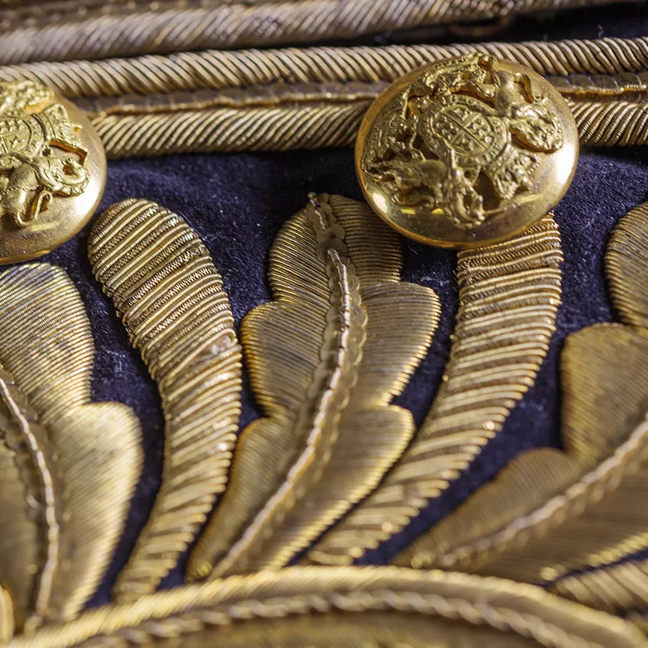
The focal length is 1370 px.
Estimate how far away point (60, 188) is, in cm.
14.5
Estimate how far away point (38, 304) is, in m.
0.147
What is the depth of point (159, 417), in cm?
13.9
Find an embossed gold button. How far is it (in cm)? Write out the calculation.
Pixel: (467, 151)
Endpoints: (359, 172), (576, 131)
Apparent size = sqrt((576 - 359)^2 + (172 - 131)^2) = 221 px
Physical size ≈ 2.3 cm
Depth = focal length * physical size / apparent size = 1370 * 2.3 / 221 = 14.3 cm
